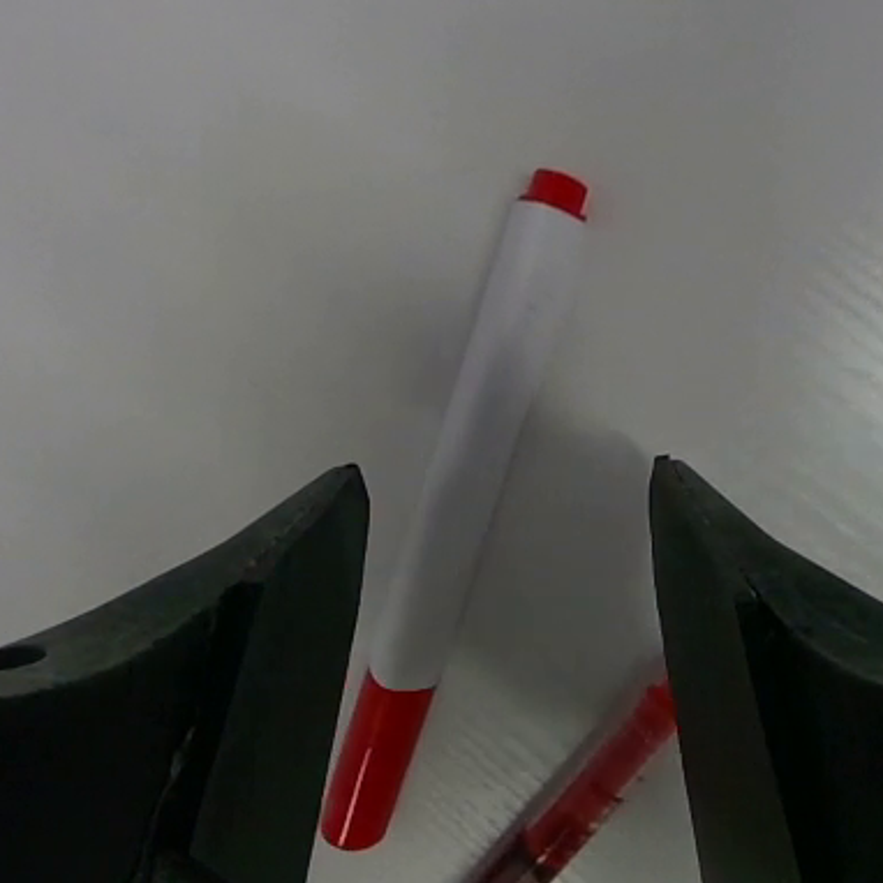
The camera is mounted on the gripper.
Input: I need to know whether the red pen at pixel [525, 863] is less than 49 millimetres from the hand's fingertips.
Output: no
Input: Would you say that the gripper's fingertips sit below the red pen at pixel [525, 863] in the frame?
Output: no
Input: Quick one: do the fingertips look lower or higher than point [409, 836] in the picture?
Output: higher
